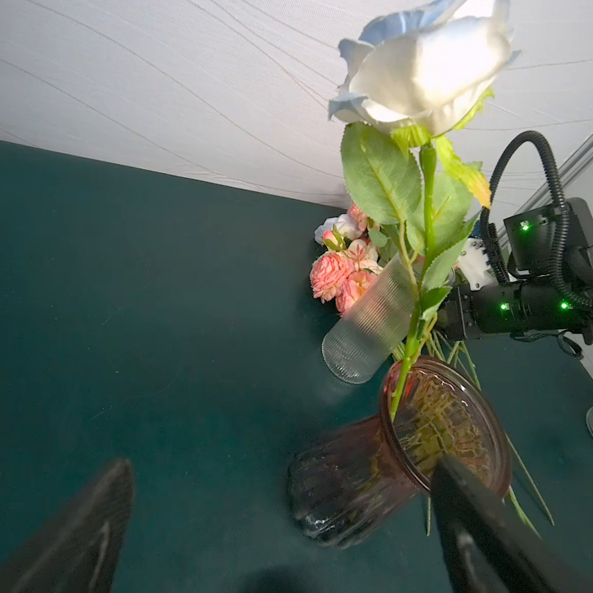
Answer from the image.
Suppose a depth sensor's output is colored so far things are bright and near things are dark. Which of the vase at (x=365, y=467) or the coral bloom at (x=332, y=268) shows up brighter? the coral bloom
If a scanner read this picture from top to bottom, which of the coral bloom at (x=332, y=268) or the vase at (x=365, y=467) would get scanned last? the vase
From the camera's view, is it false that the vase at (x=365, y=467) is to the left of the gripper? yes
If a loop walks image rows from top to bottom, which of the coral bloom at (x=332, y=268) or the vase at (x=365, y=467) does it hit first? the coral bloom
